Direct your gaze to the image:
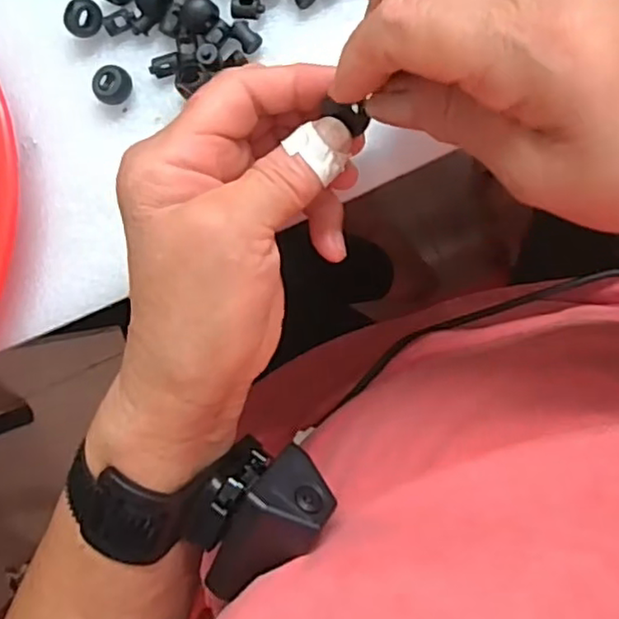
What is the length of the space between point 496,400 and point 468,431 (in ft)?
0.077

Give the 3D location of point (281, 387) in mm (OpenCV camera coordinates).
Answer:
(-22, 52, 479)

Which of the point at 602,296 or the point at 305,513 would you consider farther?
the point at 602,296

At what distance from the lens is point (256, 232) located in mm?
207

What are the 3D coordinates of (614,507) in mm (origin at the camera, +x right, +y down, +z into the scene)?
(98, 61, 229)

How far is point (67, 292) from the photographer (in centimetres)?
29.3

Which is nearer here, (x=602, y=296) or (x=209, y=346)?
(x=209, y=346)

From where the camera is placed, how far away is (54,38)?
0.286 m

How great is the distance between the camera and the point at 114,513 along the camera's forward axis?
243 mm

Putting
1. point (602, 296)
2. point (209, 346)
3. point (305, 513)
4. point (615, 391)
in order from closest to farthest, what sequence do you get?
point (209, 346), point (305, 513), point (615, 391), point (602, 296)

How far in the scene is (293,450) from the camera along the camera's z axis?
26.5cm

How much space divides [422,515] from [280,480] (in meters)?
0.054

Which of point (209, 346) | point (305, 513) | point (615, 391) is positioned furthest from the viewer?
point (615, 391)

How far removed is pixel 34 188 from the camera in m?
0.289

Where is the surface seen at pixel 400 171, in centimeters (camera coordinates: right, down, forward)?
(3.8, -6.2, 27.2)

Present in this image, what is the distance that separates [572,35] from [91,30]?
217 millimetres

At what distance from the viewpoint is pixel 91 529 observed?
0.250 meters

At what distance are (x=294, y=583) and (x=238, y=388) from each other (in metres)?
0.071

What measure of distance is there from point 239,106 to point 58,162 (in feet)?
0.391

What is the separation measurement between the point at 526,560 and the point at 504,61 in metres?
0.155

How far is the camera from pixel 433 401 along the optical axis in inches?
12.85

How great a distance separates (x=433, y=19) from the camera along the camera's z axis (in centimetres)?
16.1
